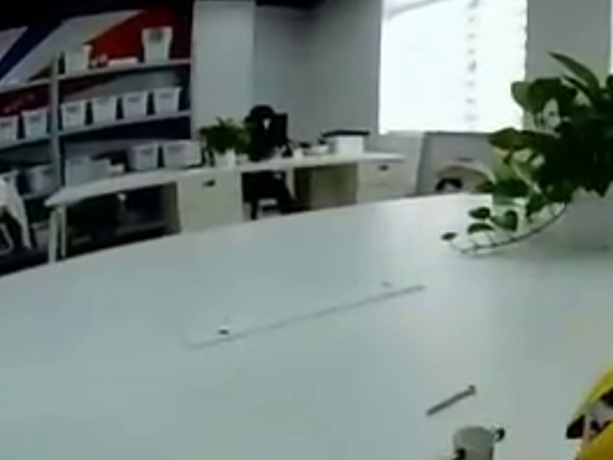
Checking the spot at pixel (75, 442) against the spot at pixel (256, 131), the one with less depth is the spot at pixel (75, 442).
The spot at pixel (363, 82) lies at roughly 4.78m from the camera.
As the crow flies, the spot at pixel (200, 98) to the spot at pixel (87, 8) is 1.83m.
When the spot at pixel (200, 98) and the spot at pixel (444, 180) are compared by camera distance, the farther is the spot at pixel (200, 98).
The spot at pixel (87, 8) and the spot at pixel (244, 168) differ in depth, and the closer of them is the spot at pixel (244, 168).
